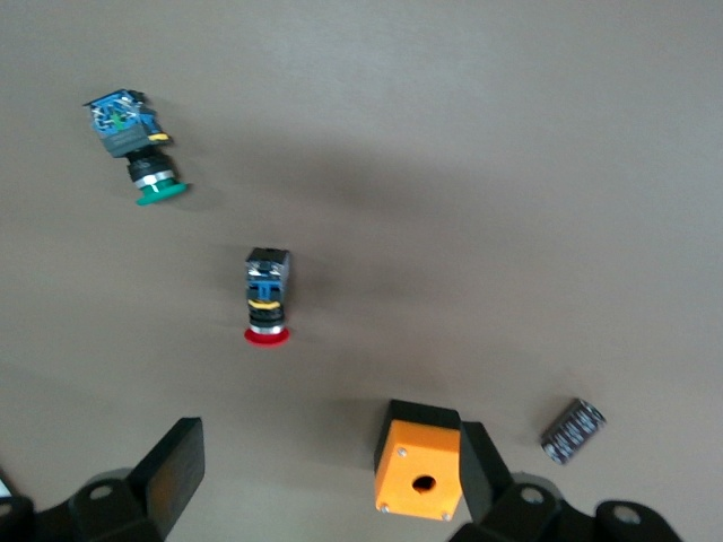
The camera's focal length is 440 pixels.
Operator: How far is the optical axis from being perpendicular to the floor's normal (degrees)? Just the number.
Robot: 69
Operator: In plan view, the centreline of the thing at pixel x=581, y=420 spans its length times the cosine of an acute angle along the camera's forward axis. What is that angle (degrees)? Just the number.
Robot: 39
